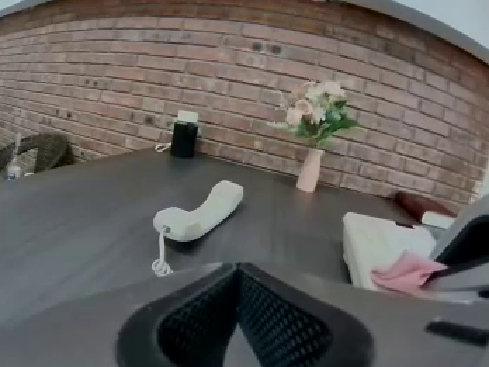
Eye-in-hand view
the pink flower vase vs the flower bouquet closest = flower bouquet
